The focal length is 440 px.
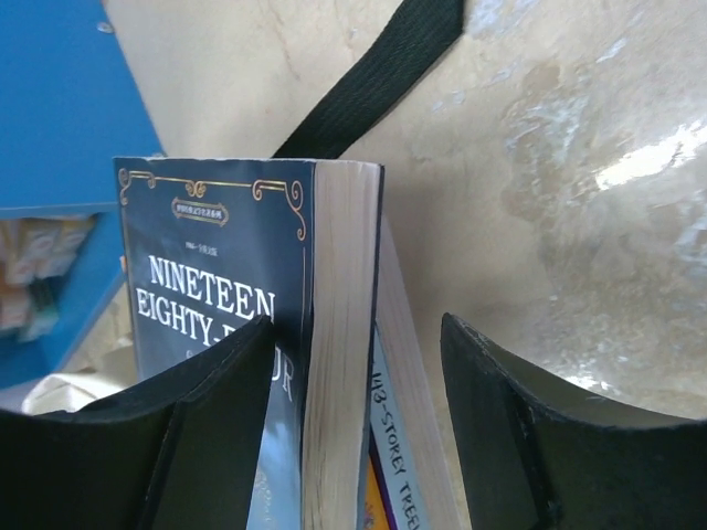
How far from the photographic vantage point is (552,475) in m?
0.063

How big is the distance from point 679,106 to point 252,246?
0.144 m

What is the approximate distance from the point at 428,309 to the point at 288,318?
8.9cm

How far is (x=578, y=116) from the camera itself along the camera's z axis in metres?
0.153

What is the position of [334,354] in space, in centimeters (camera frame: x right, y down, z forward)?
(-0.9, 2.5, 13.1)

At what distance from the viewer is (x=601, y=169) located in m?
0.151

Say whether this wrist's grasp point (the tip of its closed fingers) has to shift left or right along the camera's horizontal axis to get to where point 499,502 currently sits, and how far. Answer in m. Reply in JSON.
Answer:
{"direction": "right", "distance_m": 0.029}

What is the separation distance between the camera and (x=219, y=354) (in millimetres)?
104

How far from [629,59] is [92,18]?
39.1cm

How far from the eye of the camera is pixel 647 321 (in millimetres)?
150

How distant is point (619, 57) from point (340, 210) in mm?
107

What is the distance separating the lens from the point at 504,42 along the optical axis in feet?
0.539

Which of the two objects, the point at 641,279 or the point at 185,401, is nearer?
the point at 185,401

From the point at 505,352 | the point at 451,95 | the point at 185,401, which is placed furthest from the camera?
the point at 451,95

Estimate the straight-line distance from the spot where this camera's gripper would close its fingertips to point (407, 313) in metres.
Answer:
0.068

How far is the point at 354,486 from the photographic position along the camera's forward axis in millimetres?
139

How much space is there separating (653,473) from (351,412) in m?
0.097

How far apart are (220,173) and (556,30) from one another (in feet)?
0.424

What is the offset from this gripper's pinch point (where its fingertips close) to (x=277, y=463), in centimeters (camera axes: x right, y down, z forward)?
(-2.8, 4.9, 0.1)

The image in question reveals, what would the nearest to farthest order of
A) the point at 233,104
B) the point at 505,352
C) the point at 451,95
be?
the point at 505,352 → the point at 451,95 → the point at 233,104

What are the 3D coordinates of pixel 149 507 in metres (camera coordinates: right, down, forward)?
(-0.032, 0.036, 0.065)

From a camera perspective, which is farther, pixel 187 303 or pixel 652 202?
pixel 187 303

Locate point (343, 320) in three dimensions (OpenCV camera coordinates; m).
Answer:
(-0.006, 0.014, 0.129)

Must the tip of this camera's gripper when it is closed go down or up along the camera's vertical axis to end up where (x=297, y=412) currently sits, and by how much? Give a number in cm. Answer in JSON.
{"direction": "down", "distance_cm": 2.7}

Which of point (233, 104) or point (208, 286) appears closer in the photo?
point (208, 286)

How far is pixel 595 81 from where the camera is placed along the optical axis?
14.8 centimetres

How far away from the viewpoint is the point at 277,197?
0.134 metres
